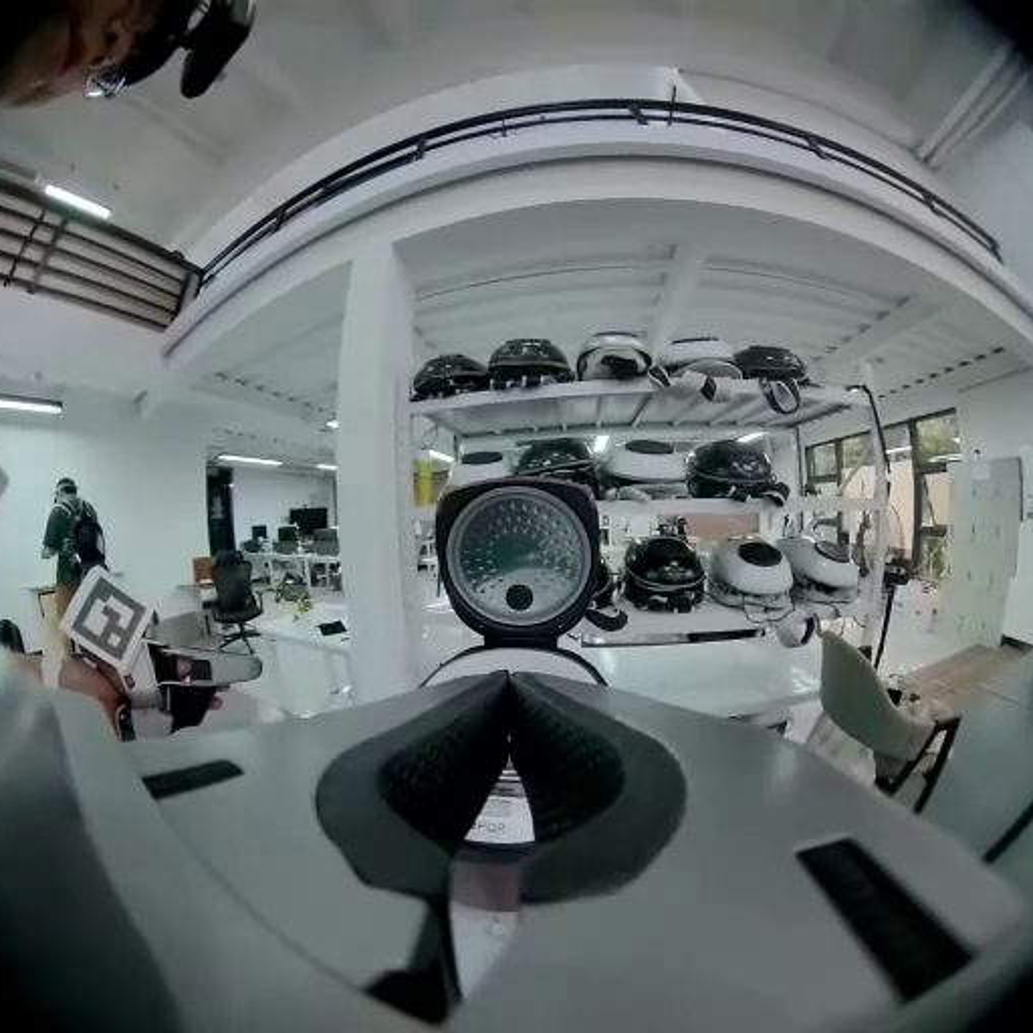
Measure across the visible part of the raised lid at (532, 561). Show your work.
Real size ~ 26.6 cm
Edge pixels: (438, 561), (600, 561)
Apparent size = 600 - 438 = 162 px
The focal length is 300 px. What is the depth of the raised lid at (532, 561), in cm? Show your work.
Distance from the camera = focal length * real size / apparent size = 300 * 26.6 / 162 = 49.3 cm
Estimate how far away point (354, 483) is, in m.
1.117
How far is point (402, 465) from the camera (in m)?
1.183
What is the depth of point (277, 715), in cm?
146.4
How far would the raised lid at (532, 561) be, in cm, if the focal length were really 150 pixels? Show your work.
Distance from the camera = focal length * real size / apparent size = 150 * 26.6 / 162 = 24.6 cm
